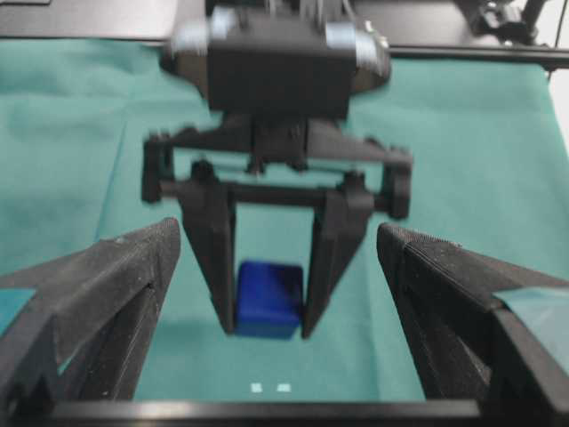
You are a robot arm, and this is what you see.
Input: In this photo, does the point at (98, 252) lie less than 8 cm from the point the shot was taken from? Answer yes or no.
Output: No
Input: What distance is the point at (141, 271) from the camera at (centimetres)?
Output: 12.9
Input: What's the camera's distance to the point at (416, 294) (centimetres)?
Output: 14.1
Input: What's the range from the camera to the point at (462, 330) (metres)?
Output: 0.112
